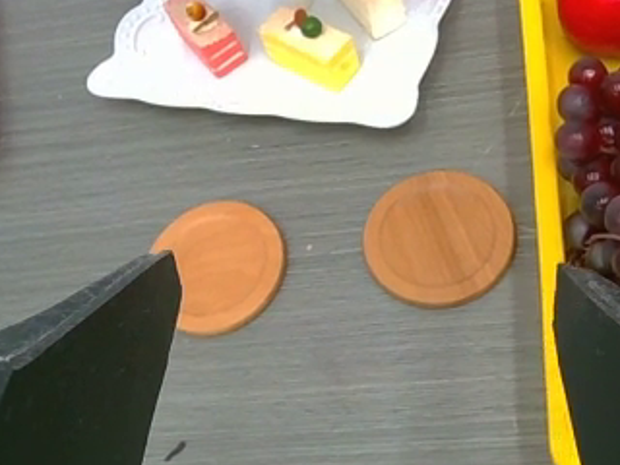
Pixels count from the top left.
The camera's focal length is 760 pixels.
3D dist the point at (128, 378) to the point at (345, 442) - 11.5 inches
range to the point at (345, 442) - 15.9 inches
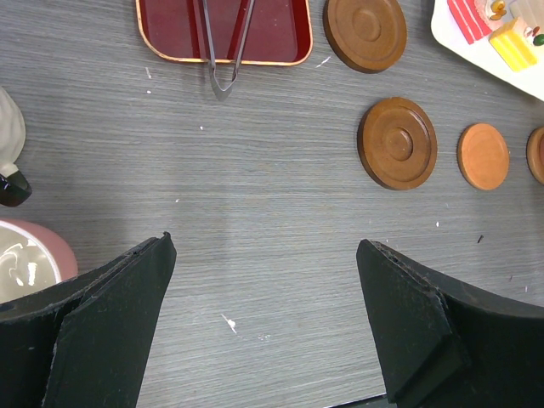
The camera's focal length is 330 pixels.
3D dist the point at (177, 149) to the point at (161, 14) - 4.9 inches
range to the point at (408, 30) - 16.3 inches
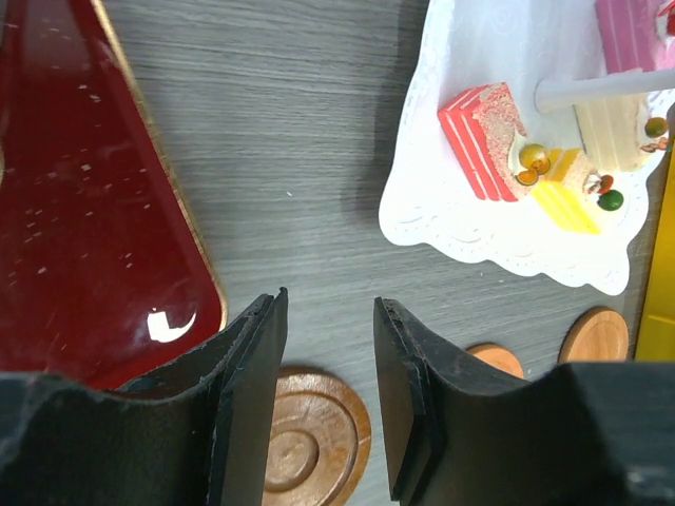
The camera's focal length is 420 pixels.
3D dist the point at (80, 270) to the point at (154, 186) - 1.9 inches
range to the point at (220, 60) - 7.5 inches
